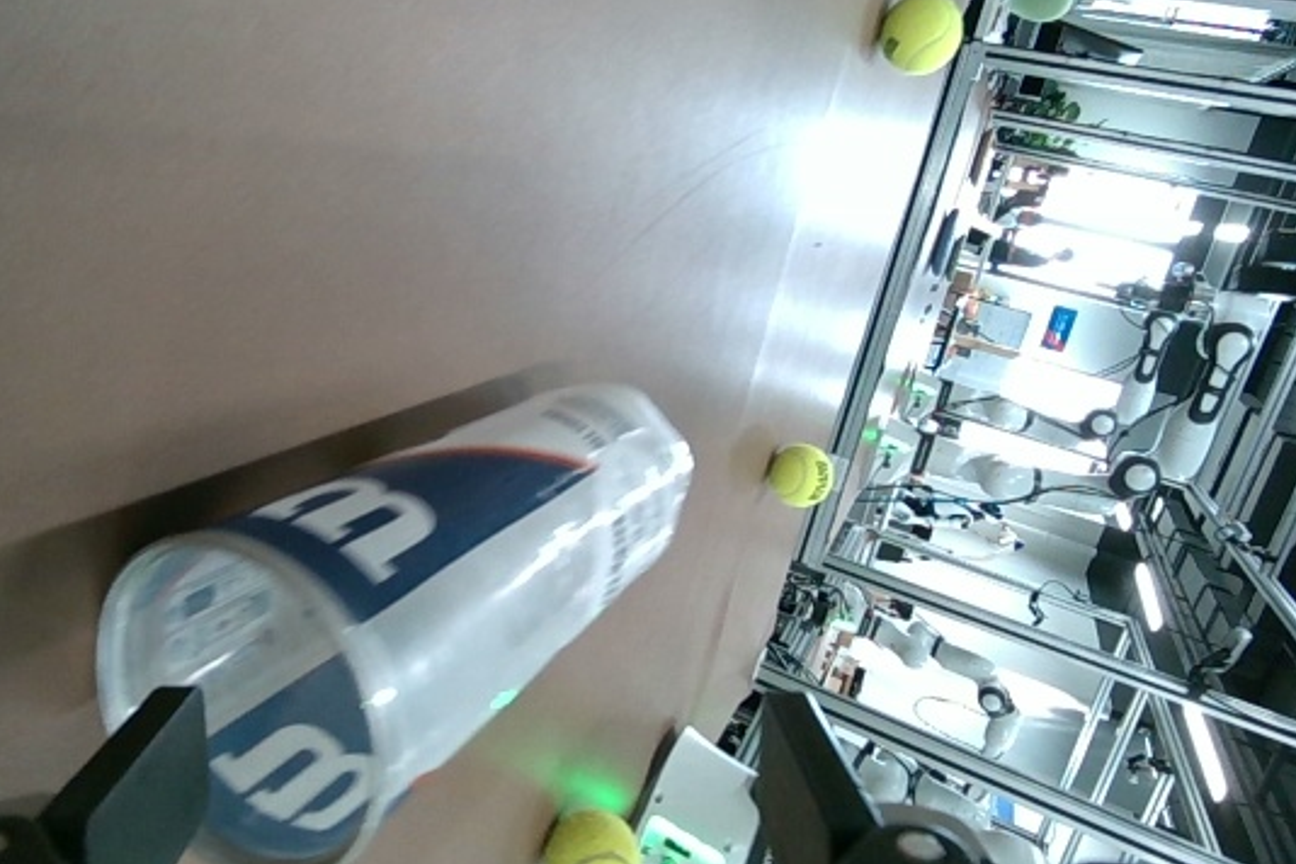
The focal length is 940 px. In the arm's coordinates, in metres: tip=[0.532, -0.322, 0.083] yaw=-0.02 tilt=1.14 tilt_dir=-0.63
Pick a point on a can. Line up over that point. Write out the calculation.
Can: pixel (353, 622)
Going straight down, the gripper lands at: (155, 581)
Gap right in the picture ≈ 0.010 m
Gap up in the picture ≈ 0.001 m
Picture right, in the arm's axes = (cos(yaw), sin(yaw)) = (cos(-0.02), sin(-0.02)) = (1.000, -0.020)
Picture up, in the arm's axes = (-sin(yaw), cos(yaw)) = (0.020, 1.000)
Move = gap right * picture right + gap up * picture up = 0.010 * (1.000, -0.020) + 0.001 * (0.020, 1.000) = (0.010, 0.001) m
New position = tip + move = (0.532, -0.322) + (0.010, 0.001) = (0.542, -0.321) m
Length of the move = sqrt(0.010^2 + 0.001^2) = 0.010 m
Lined up before moving (within 0.02 m)? 0.010 < 0.02, so yes
